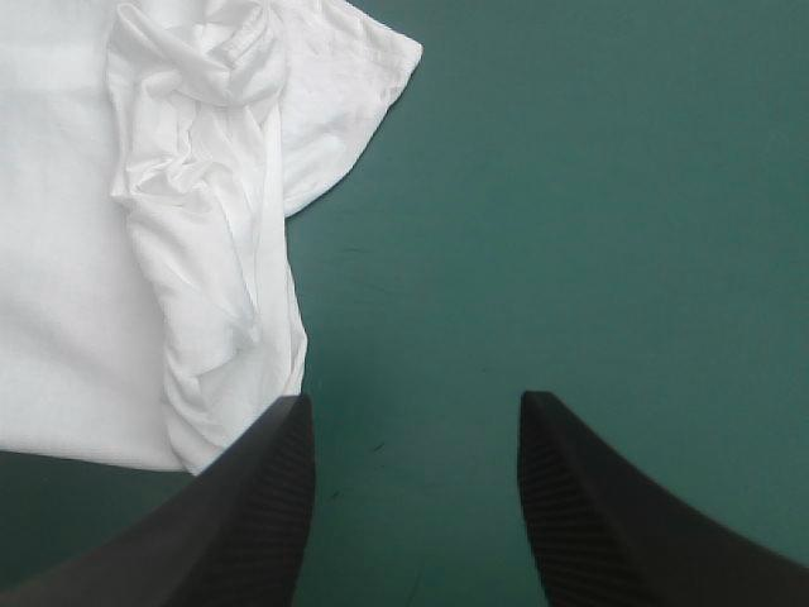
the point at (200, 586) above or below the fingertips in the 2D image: Below
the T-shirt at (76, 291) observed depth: 309 millimeters
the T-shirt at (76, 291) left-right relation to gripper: Left
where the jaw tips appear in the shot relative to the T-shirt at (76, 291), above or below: Below
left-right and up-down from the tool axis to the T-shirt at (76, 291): Left: 162 millimeters, down: 44 millimeters
